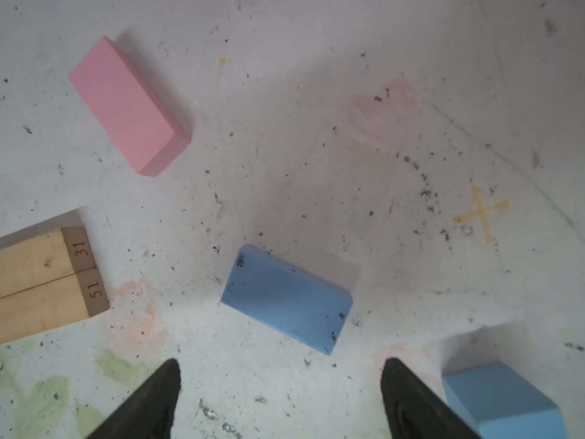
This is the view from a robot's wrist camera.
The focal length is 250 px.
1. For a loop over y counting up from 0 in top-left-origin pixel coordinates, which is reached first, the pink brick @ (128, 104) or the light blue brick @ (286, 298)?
The pink brick.
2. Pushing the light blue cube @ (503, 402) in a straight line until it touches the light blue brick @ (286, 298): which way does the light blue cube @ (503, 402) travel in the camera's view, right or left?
Left.
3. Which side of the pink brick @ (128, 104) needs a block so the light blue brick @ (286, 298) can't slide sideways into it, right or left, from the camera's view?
Right.
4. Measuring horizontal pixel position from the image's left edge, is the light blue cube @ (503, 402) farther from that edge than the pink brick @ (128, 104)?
Yes.
